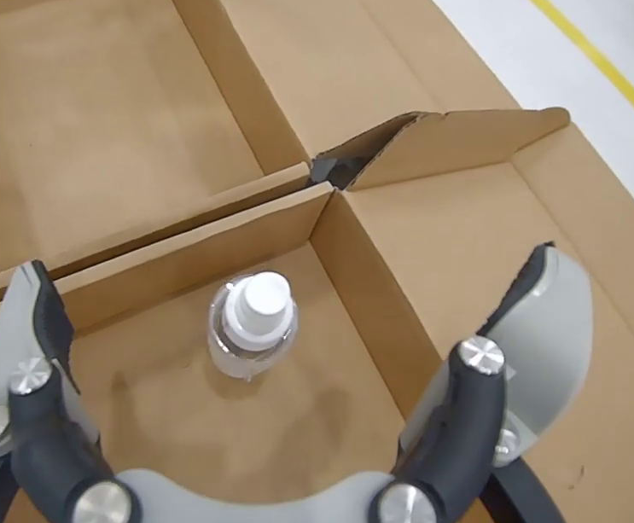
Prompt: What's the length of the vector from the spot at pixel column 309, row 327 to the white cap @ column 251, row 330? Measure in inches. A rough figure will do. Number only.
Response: 5

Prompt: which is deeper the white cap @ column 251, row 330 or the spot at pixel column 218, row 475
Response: spot at pixel column 218, row 475

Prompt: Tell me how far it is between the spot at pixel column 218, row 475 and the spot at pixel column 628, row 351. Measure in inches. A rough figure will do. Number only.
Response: 12

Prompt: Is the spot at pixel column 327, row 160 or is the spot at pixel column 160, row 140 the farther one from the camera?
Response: spot at pixel column 160, row 140

